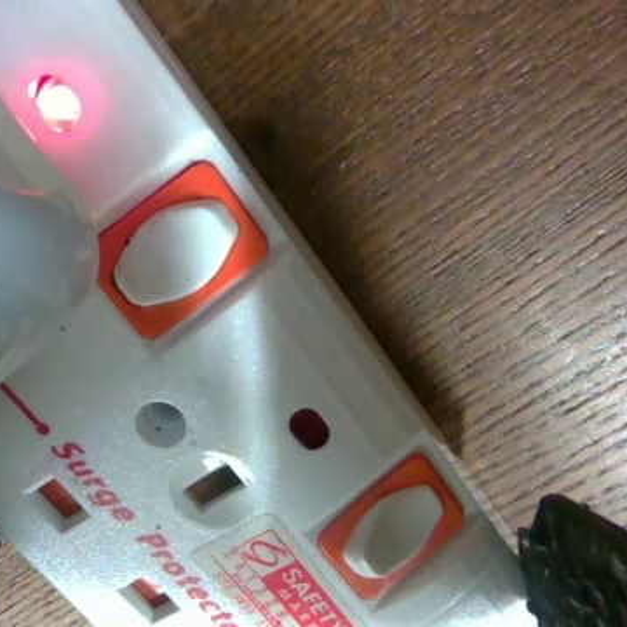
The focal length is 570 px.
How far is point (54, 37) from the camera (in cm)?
6.7
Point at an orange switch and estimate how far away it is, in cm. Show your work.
Location: (396, 525)
Opposite edges: (340, 570), (447, 484)
Size in pixels = √((447 - 340)² + (570 - 484)²) = 137 px
True size ≈ 2.2 cm
Depth = focal length × true size / size in pixels = 570 × 2.2 / 137 = 9.2 cm
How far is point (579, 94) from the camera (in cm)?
8.8
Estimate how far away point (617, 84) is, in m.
0.09
